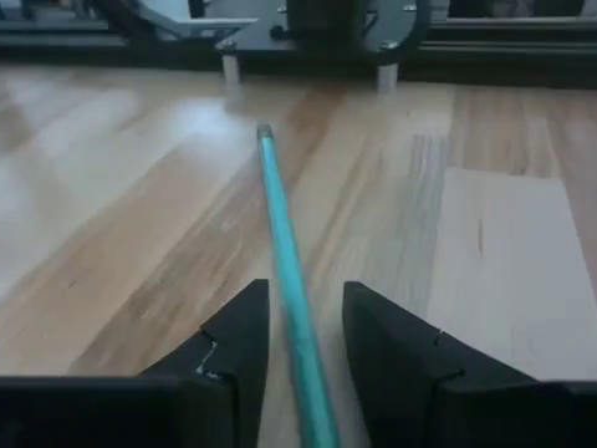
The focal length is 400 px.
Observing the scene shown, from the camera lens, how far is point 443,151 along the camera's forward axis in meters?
0.182

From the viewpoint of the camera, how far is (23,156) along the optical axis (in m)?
0.201

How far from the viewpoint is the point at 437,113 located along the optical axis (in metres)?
0.211

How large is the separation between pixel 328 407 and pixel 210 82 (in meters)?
0.231

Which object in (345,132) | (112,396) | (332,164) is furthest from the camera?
(345,132)

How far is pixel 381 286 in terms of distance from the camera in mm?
122

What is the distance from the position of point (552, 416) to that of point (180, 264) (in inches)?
4.42

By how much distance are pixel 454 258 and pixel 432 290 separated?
1.7 cm

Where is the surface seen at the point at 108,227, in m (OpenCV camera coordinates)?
(-0.073, 0.001, 0.150)

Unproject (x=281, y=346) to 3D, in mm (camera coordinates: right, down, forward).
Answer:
(-5, 32, 106)

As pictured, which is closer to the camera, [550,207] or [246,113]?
[550,207]

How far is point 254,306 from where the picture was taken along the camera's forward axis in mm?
87

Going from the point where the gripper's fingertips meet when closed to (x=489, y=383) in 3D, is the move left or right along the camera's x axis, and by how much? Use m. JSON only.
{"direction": "right", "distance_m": 0.024}

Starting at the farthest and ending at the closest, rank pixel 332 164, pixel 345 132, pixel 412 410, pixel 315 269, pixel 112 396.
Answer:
pixel 345 132 > pixel 332 164 > pixel 315 269 > pixel 412 410 > pixel 112 396

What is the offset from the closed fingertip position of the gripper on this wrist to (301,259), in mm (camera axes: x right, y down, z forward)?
(-1, -7, 23)

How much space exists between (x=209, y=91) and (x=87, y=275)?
0.161 metres

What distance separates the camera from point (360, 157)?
18.2 cm

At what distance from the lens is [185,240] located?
0.142 m

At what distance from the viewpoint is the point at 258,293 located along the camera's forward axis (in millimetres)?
96

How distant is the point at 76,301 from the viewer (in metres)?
0.123

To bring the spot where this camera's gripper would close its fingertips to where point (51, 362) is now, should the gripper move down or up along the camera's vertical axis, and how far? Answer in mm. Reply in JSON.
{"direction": "down", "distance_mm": 20}

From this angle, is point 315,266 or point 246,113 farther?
point 246,113

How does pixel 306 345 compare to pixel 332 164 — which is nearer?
pixel 306 345

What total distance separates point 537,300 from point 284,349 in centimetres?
7.2

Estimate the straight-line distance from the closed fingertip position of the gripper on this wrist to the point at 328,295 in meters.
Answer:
0.014

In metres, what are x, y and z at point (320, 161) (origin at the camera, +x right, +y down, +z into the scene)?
(0.009, -0.028, 0.181)

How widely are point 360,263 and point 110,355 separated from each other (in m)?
0.079
